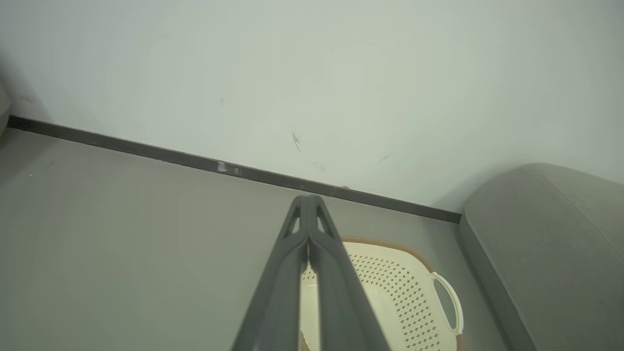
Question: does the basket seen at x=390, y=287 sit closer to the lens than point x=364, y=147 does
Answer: yes

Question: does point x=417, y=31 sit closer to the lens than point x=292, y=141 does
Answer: yes

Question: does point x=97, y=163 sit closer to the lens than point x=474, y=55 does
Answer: no

